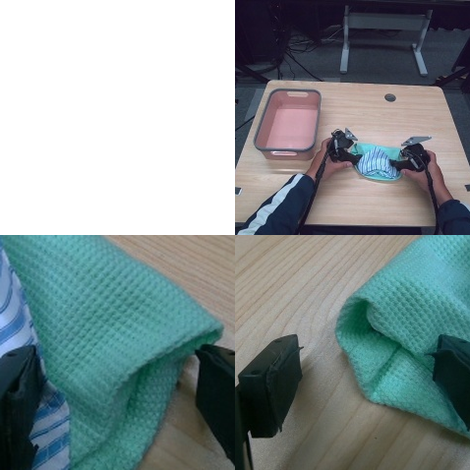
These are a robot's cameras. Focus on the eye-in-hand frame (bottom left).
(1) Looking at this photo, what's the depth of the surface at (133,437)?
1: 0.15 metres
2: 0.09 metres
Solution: 2
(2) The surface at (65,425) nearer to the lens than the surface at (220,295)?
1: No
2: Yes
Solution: 2
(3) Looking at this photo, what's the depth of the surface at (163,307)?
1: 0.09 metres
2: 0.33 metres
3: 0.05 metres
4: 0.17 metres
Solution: 1
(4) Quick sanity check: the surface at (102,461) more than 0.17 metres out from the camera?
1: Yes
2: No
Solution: 2
